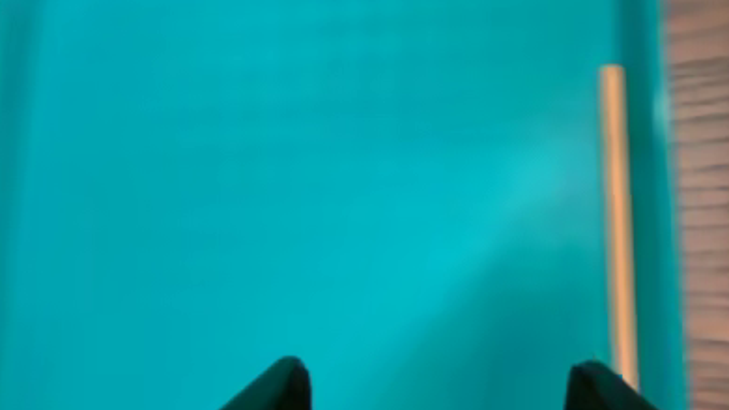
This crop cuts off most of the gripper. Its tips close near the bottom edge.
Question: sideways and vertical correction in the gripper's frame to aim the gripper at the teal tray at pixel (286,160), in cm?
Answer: Shift 6.5 cm to the left and 3.2 cm down.

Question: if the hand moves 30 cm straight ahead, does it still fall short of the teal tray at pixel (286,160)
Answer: No.

